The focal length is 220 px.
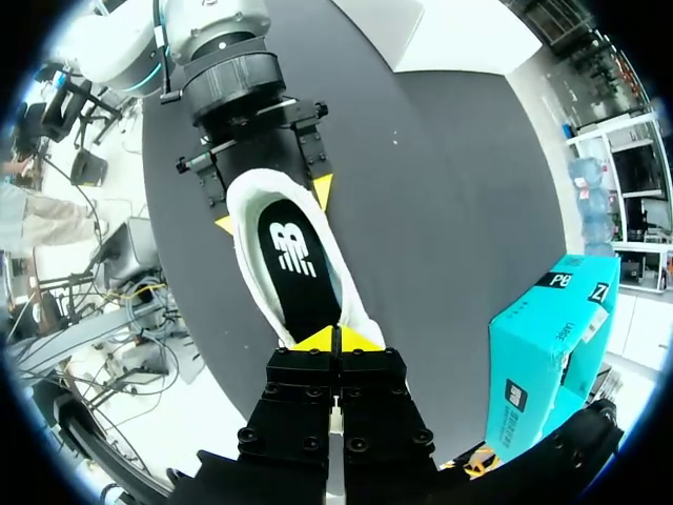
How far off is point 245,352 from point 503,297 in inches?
15.18

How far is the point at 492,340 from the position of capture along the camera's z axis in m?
0.267

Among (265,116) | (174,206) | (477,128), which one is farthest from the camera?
(477,128)

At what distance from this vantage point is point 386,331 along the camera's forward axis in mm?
259

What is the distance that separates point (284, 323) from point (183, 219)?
0.601 feet

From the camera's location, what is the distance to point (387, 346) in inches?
10.28

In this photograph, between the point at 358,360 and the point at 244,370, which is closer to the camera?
the point at 358,360

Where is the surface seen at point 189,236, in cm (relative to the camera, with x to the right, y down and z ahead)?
(-18.5, -1.4, 23.6)

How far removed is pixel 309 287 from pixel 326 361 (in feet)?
0.429

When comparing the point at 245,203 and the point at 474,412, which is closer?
the point at 245,203

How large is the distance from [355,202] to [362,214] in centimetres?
1.5

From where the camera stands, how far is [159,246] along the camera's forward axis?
23.3cm

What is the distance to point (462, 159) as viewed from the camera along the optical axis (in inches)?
10.26

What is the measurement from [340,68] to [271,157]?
16.9cm

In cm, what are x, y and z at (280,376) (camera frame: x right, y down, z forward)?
(-2.3, 5.2, 7.8)

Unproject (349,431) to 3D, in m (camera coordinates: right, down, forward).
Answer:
(0.004, 0.058, 0.053)

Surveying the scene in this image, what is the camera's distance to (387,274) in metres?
0.257

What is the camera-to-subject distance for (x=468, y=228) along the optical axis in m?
0.264

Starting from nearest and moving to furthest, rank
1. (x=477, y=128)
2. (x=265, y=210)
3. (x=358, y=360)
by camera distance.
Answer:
(x=358, y=360), (x=265, y=210), (x=477, y=128)

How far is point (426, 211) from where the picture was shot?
25.8 cm

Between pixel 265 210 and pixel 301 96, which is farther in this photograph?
pixel 301 96

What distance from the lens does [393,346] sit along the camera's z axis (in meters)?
0.262

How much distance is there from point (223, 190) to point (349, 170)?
0.142 meters
